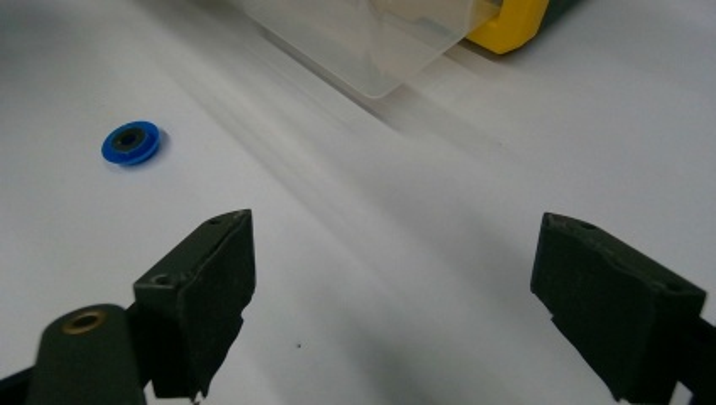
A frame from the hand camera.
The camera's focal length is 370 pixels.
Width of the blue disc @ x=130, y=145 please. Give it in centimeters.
Roughly 2.9 cm.

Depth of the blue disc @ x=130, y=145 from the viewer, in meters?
0.189 m, roughly.

